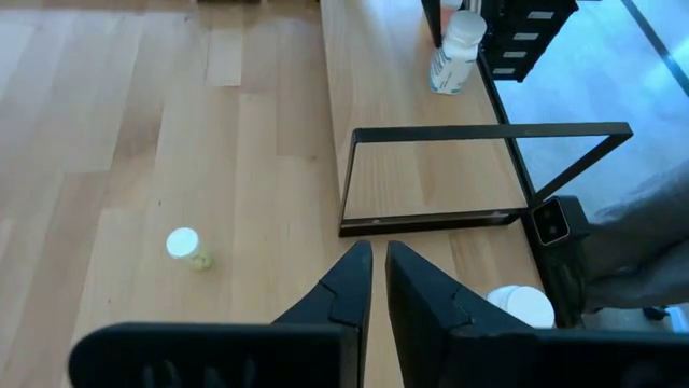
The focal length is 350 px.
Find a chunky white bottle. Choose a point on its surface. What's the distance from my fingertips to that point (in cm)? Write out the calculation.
Where the fingertips would meet: pixel (379, 257), depth ≈ 11.0 cm
Chunky white bottle: pixel (453, 59), depth ≈ 38.5 cm
Forward = object depth - fingertip depth = 38.5 - 11.0 = 27.5 cm
Right of the fingertips ≈ 10.8 cm
Down from the fingertips ≈ -17.1 cm
Total distance = √(forward² + right² + down²) = √(27.5² + 10.8² + (-17.1)²) = 34.1 cm
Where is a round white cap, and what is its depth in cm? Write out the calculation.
Pixel: (183, 238)
Edge pixels: (166, 243), (198, 243)
Size in the image = 198 - 166 = 32 px
Actual size ≈ 2.9 cm
Depth = focal length · actual size / size in the image = 350 · 2.9 / 32 = 31.7 cm
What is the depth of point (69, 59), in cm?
46.2
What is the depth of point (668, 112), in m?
1.659
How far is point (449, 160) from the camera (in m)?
0.391
